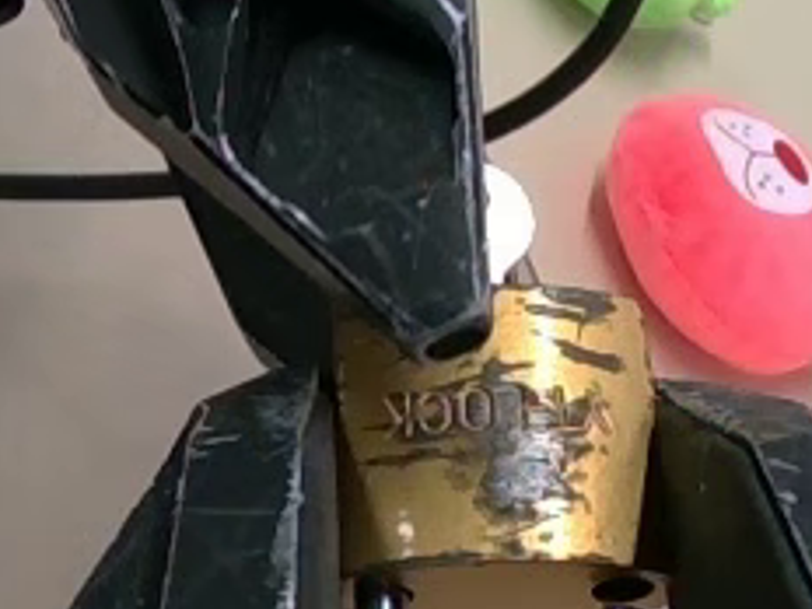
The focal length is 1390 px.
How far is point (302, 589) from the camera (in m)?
0.075
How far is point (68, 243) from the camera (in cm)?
31.0
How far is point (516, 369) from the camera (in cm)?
9.8
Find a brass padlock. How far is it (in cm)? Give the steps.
Location: (498, 460)
Endpoints: (344, 460), (645, 451)
Apparent size = √((645 - 344)² + (460 - 451)²) = 301 px
Real size ≈ 2.1 cm
Distance from the camera = focal length × real size / apparent size = 1390 × 2.1 / 301 = 9.7 cm
